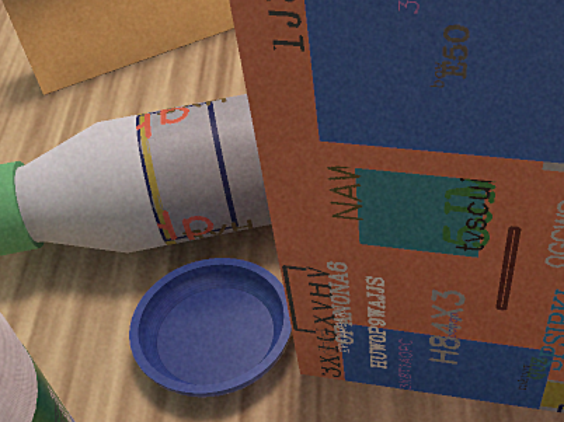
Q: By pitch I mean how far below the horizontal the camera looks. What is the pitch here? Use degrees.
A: 46 degrees.
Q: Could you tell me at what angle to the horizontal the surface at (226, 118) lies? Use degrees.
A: 6 degrees.
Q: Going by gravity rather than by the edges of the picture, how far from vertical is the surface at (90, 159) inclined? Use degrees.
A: 64 degrees.
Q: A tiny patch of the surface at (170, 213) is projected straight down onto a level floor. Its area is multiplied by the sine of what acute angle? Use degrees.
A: 12 degrees.
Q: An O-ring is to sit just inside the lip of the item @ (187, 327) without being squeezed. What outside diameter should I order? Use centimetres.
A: 4.6 centimeters.
